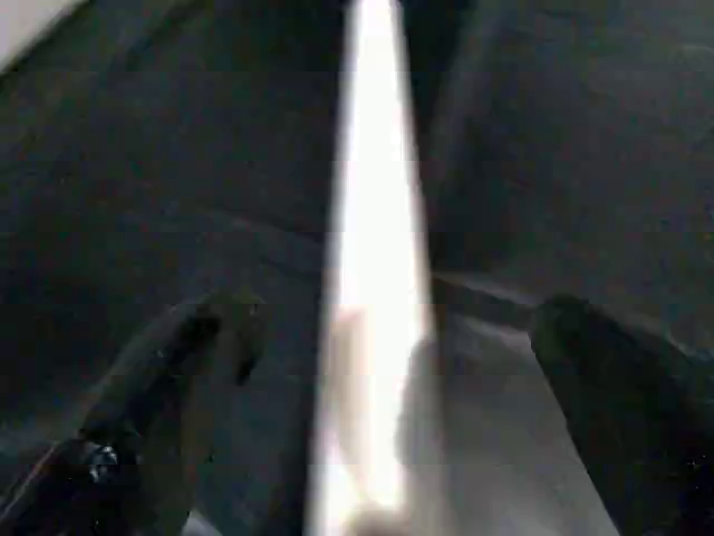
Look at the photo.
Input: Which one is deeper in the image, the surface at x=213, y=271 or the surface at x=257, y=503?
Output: surface at x=213, y=271
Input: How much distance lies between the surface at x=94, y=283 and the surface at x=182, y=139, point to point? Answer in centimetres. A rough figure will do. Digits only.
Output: 10
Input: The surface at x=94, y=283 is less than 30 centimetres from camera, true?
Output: yep
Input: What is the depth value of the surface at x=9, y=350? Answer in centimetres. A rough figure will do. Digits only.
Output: 18
